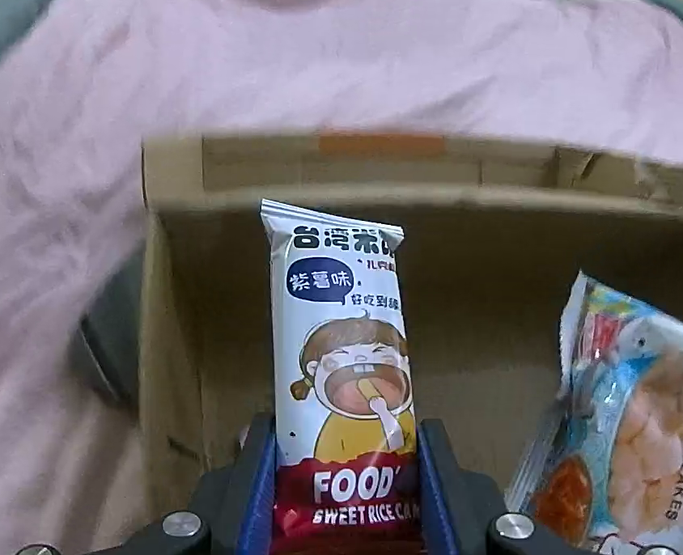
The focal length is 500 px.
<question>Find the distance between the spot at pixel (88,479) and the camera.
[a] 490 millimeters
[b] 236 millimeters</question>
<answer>b</answer>
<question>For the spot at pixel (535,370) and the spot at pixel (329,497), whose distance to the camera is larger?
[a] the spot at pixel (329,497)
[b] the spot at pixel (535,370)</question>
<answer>b</answer>
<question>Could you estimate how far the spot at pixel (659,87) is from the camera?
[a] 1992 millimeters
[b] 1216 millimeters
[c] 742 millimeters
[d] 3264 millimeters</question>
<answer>c</answer>
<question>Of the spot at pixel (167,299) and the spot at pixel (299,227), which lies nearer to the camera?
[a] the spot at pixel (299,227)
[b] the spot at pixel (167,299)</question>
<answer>a</answer>
